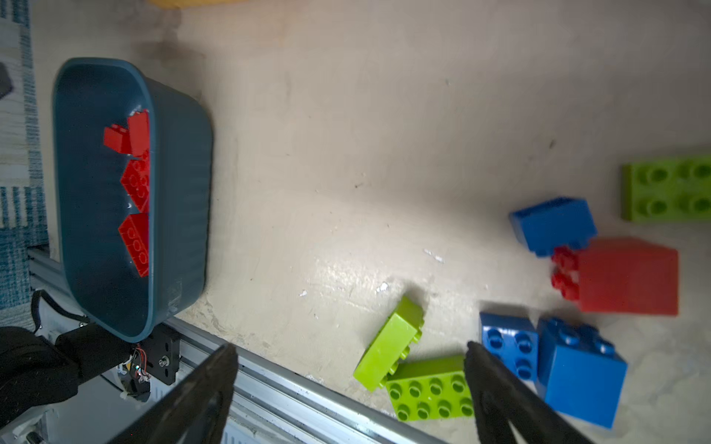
Would tapping the red lego @ (620,276) from the right move it closer to the middle of the image?
yes
Turning the picture a quarter turn counterclockwise, is the red lego @ (620,276) then below or above the lime green lego @ (401,330)?
above
